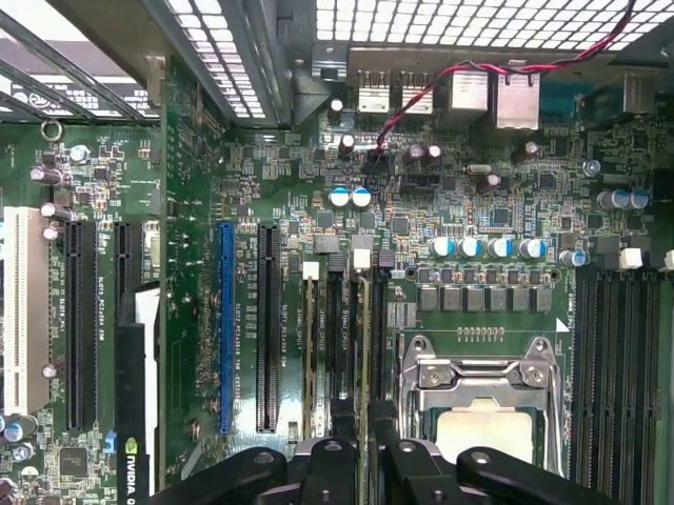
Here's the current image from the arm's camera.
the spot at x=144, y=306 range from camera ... 0.12 meters
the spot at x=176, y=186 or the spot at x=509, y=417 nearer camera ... the spot at x=176, y=186
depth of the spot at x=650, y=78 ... 0.17 meters
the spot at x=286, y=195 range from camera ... 0.19 meters
